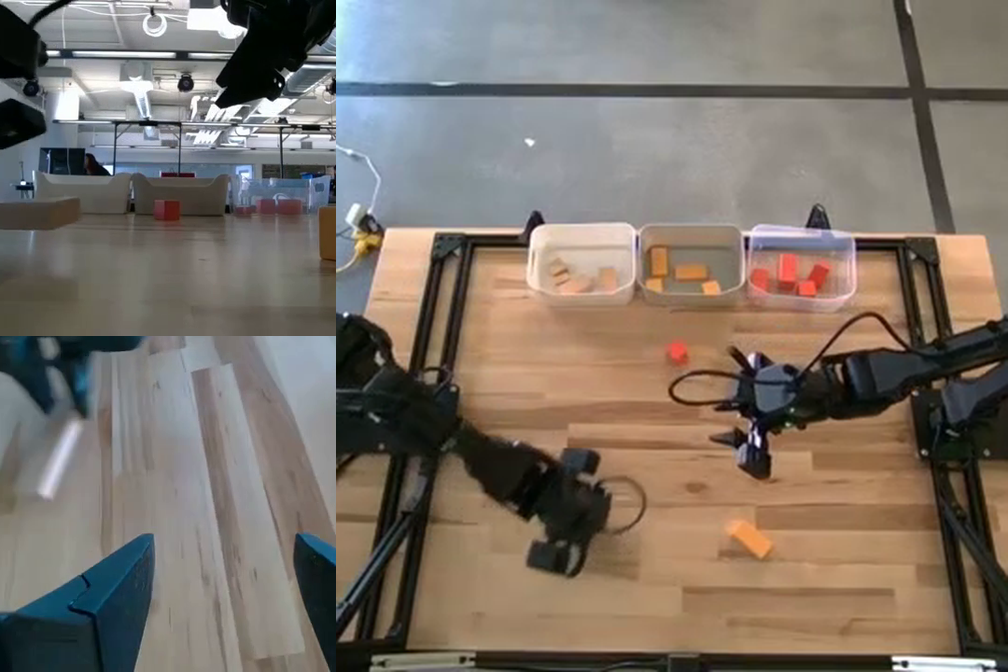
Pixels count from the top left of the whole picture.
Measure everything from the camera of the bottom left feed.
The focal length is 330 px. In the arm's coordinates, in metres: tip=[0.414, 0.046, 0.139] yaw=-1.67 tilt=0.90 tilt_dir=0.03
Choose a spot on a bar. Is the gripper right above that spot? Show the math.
Bar: pixel (59, 460)
Spot straight below the gripper: (245, 618)
Offset right in the picture ≈ -0.170 m
Offset up in the picture ≈ 0.149 m
Picture right, in the arm's axes = (cos(yaw), sin(yaw)) = (cos(-1.67), sin(-1.67)) = (-0.099, -0.995)
Picture up, in the arm's axes = (-sin(yaw), cos(yaw)) = (0.995, -0.099)
Move = offset right × picture right + offset up × picture up = -0.170 × (-0.099, -0.995) + 0.149 × (0.995, -0.099) = (0.165, 0.154) m
Goal = tip + move = (0.414, 0.046) + (0.165, 0.154) = (0.579, 0.200) m
Length of the move = √(0.165² + 0.154²) = 0.226 m
Lined up (within 0.02 m)? 0.226 ≥ 0.02, so no
